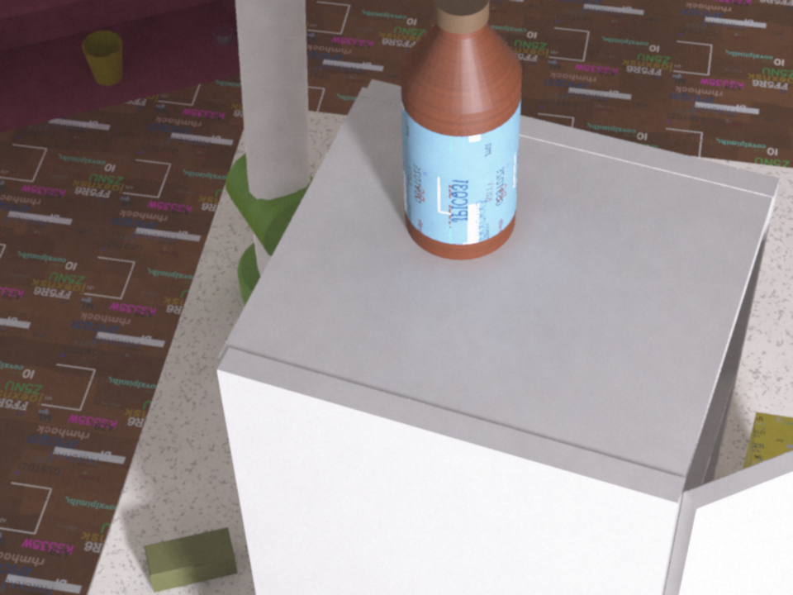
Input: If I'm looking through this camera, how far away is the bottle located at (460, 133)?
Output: 0.98 m
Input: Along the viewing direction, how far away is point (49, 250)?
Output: 3.07 m
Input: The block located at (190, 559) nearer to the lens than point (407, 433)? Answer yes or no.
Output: No
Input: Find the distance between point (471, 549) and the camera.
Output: 1.07 m
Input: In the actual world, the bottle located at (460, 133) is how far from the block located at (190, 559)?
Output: 0.69 m
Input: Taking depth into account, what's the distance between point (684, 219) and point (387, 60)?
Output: 2.31 m
